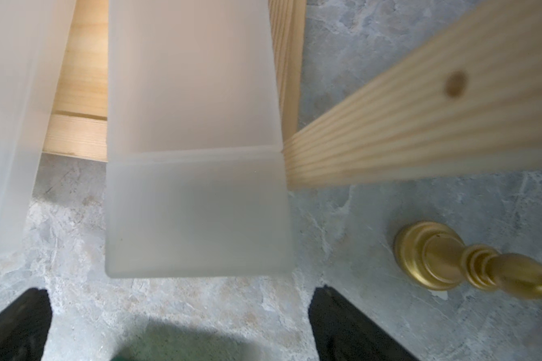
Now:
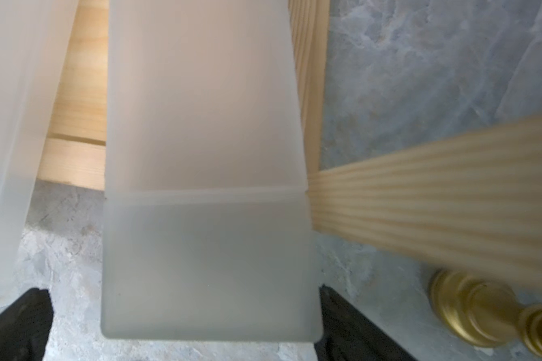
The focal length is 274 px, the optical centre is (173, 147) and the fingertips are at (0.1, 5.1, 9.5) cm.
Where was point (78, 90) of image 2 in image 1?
[79, 71]
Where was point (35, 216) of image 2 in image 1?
[39, 189]
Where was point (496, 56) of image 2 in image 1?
[454, 40]
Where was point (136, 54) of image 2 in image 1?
[133, 35]
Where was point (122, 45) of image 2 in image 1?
[120, 27]
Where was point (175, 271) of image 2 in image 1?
[169, 220]
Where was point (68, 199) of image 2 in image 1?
[71, 173]
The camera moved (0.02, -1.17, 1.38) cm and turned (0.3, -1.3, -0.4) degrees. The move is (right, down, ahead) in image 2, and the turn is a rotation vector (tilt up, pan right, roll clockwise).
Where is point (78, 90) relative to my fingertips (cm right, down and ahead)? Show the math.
Same point in image 1: (79, 71)
Lens distortion: small, but non-square pixels can throw off triangulation
Depth ≈ 13.3 cm
Right of the camera ≈ -4.6 cm
Down from the camera ≈ -2.6 cm
Offset = (right, down, depth) - fingertips = (-4.6, -2.6, 13.3) - (0.1, 5.1, 9.5) = (-4.7, -7.7, 3.8) cm
If I closed now, would that point be between the fingertips? no
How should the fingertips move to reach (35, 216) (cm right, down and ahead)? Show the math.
Same point in image 1: (39, 189)
Lens distortion: small
Corrected for the turn = (39, 189) rotated by (-0.3, 1.3, 0.4) degrees = (46, 189)
Shift in y = 189 - 216 = -27 px
Pixels from centre = 189 - 147 = 42 px
Depth = (focal length * move down - pixels from centre * move ahead) / shift = (274 * (-1.17) - 42 * 1.38) / (-27) = (-320.58 - 57.96) / (-27) = -378.54 / (-27) = 14.0 cm
Right of the camera ≈ -7.1 cm
Down from the camera ≈ 3.3 cm
Offset = (right, down, depth) - fingertips = (-7.1, 3.3, 14.0) - (0.1, 5.1, 9.5) = (-7.2, -1.8, 4.5) cm
If I closed now, would that point be between the fingertips? no
